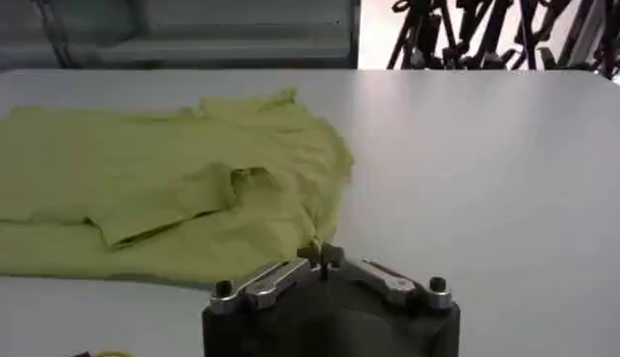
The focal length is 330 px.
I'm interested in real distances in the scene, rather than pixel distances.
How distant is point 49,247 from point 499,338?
32.4 cm

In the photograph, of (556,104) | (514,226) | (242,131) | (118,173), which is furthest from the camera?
(556,104)

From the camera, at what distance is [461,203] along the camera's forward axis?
0.977 feet

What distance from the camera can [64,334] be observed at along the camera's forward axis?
0.667 feet

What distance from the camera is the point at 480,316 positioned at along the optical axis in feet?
0.671

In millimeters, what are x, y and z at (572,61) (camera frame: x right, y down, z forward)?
(942, -419, 1155)

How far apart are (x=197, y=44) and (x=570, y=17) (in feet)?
4.508

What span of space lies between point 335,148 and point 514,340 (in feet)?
0.802

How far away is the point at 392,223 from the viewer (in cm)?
27.8

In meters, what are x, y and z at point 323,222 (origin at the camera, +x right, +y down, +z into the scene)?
(0.012, 0.038, 0.277)

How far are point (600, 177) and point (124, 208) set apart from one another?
1.496 feet

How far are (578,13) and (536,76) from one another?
0.821 meters

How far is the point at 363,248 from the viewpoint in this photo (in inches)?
10.05

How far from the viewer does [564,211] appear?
28.3 cm

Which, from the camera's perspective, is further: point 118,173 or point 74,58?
point 74,58

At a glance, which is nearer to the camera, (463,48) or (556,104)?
(556,104)

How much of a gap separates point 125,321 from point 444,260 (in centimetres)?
22.7

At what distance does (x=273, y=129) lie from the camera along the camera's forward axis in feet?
1.375

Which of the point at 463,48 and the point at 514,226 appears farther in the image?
the point at 463,48

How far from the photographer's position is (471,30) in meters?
1.124

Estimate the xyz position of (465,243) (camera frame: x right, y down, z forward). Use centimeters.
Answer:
(12.4, 5.2, 25.7)

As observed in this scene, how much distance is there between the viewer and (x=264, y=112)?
46.8cm

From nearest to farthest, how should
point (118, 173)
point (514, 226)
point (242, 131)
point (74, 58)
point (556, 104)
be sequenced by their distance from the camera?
point (514, 226) → point (118, 173) → point (242, 131) → point (556, 104) → point (74, 58)
